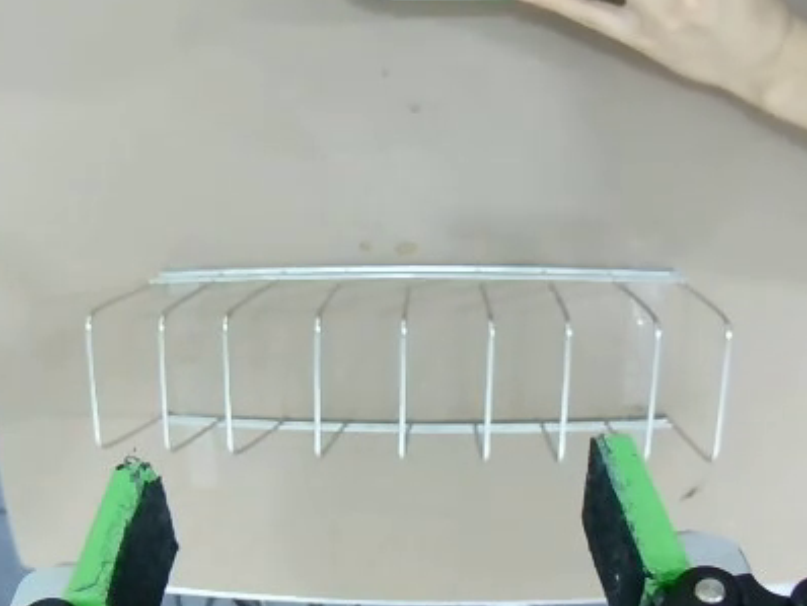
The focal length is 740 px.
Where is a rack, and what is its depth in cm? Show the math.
Position in the image: (481, 351)
Opposite edges: (409, 266), (409, 450)
Size in pixels = 450 − 266 = 184 px
Real size ≈ 10.7 cm
Depth = focal length × real size / size in pixels = 740 × 10.7 / 184 = 43.0 cm
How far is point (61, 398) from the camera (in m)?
0.440
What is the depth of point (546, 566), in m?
0.430
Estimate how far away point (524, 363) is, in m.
0.412
